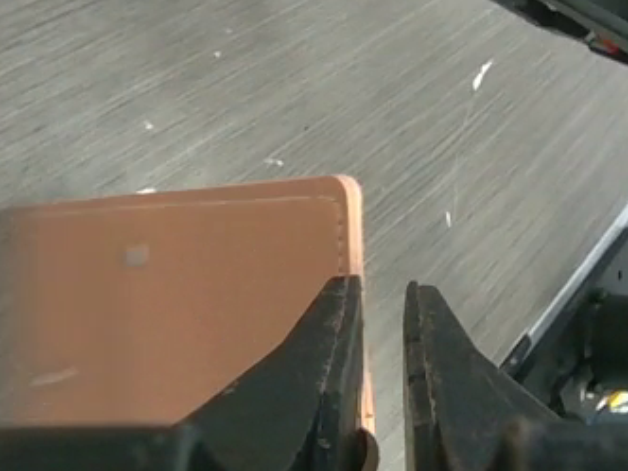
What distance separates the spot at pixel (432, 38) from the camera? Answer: 16.8 inches
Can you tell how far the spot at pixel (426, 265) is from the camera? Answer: 16.6 inches
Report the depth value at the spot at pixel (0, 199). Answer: 10.6 inches
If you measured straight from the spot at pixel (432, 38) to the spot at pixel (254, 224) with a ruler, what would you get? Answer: 10.7 inches
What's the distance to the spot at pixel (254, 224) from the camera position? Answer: 7.4 inches
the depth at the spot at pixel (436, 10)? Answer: 16.9 inches
